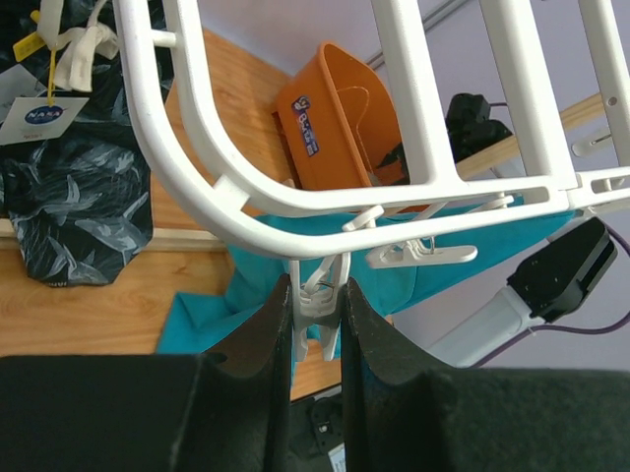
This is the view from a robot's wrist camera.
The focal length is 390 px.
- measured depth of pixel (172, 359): 34 millimeters.
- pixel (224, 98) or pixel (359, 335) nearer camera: Pixel (359, 335).
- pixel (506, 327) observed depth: 494 millimeters.
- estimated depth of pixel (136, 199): 411 millimeters.
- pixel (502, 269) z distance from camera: 803 millimeters.
